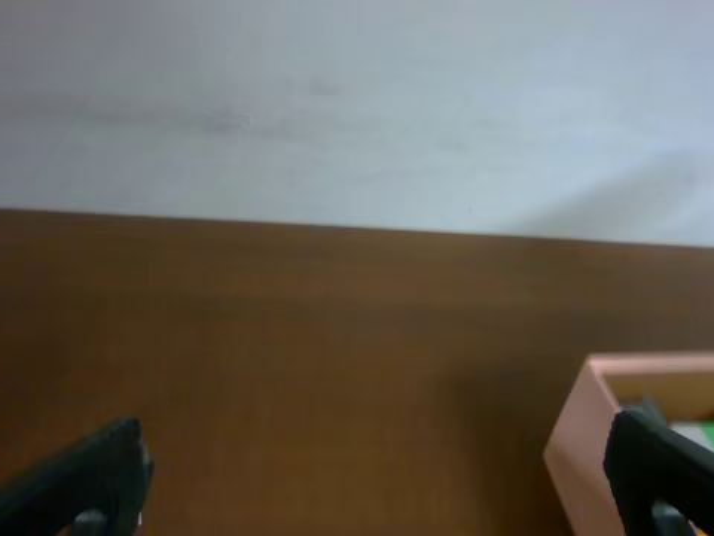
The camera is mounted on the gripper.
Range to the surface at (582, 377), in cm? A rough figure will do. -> Approx. 31 cm.
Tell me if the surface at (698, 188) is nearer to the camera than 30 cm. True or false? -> False.
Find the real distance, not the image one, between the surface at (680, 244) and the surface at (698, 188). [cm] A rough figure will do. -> Approx. 8 cm.
